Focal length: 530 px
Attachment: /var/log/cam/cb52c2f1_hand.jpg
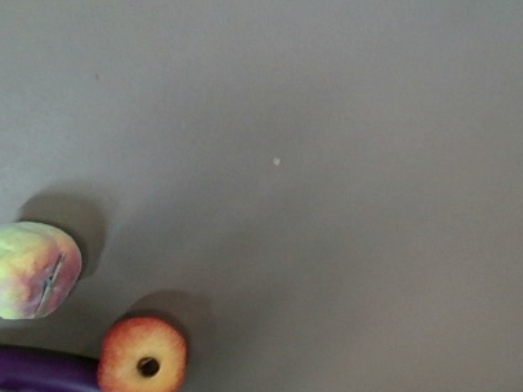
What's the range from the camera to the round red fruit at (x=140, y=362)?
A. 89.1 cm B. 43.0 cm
B. 43.0 cm
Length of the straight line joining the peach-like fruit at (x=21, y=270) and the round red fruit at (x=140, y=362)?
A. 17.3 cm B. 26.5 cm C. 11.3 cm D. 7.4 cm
C. 11.3 cm
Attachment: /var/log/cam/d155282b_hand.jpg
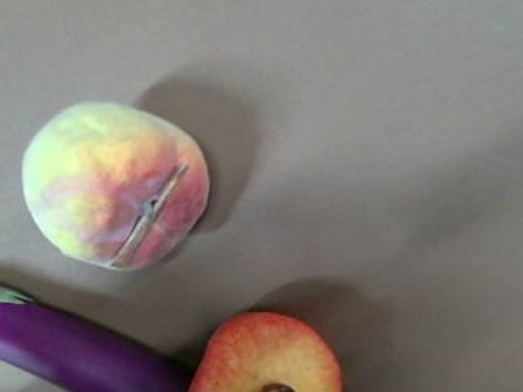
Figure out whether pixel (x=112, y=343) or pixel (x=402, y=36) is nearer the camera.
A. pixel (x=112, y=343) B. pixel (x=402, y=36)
B. pixel (x=402, y=36)
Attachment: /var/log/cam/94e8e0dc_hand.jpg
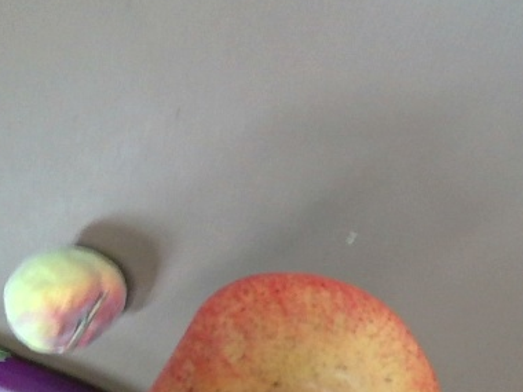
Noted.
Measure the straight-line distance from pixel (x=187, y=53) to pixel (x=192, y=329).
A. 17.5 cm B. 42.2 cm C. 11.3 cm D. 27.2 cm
D. 27.2 cm
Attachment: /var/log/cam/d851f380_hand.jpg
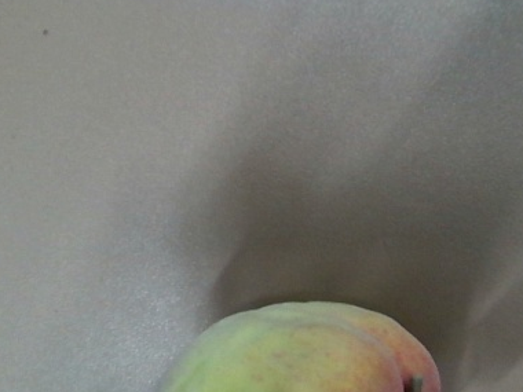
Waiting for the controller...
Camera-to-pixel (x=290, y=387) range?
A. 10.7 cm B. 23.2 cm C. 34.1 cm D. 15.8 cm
A. 10.7 cm
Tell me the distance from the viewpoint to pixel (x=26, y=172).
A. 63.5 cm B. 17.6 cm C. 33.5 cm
B. 17.6 cm
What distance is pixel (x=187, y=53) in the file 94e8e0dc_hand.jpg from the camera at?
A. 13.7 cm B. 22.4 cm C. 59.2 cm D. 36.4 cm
D. 36.4 cm
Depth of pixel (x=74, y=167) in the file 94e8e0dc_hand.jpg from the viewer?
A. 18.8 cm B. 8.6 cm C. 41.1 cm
C. 41.1 cm
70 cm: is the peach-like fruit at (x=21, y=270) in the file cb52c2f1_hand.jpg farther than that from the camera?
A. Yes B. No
B. No
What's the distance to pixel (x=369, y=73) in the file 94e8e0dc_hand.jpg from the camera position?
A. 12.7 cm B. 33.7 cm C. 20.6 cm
B. 33.7 cm
